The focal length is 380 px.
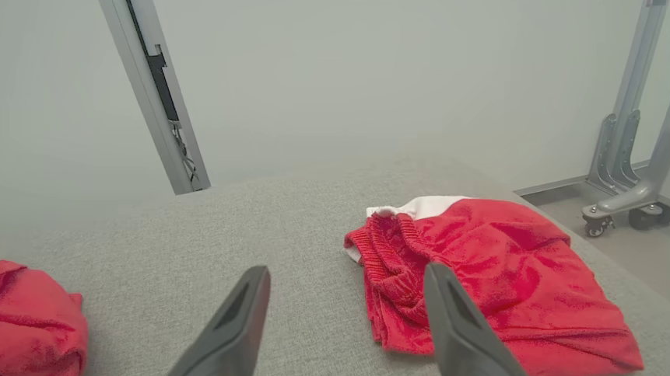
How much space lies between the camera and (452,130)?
0.841 meters

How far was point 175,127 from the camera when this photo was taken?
0.726 m

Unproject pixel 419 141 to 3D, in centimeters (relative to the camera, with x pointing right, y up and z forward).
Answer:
(17.8, 9.8, 83.5)

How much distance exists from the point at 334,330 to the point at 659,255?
0.962 metres

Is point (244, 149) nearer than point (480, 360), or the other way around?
point (480, 360)

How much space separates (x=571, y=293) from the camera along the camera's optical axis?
21.7 centimetres

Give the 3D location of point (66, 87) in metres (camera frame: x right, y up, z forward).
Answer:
(-0.434, 0.161, 0.647)

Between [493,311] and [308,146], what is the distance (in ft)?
1.988

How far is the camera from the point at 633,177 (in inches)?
37.45

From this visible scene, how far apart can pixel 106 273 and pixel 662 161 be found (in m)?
1.031

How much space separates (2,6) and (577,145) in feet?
3.714

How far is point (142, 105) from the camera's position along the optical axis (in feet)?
2.260

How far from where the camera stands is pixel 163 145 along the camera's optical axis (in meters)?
0.722

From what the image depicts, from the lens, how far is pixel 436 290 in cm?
9.5

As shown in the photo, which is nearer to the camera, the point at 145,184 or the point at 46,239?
the point at 46,239

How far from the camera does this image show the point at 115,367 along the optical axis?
0.740 feet

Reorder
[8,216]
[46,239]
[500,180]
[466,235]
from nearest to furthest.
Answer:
[466,235], [46,239], [8,216], [500,180]

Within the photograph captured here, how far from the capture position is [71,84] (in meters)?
0.647

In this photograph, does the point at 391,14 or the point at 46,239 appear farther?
the point at 391,14

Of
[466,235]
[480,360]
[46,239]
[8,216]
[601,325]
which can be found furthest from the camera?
[8,216]

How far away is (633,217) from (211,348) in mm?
1133

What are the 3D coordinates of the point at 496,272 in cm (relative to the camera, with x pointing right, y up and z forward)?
(9.5, -4.9, 22.1)

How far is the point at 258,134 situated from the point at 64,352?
1.939 feet
